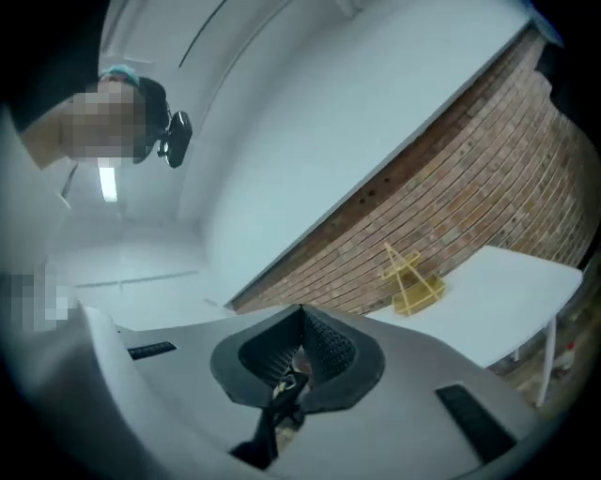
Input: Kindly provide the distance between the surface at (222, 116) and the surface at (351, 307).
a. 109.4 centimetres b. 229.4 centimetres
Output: b. 229.4 centimetres
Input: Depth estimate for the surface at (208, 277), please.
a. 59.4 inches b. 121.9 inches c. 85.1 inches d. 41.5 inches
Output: c. 85.1 inches
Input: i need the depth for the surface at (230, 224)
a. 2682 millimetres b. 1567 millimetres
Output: b. 1567 millimetres
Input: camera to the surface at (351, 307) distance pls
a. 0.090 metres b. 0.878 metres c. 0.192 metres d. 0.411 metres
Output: b. 0.878 metres
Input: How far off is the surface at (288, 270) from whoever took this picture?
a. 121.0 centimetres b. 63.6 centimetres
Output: a. 121.0 centimetres
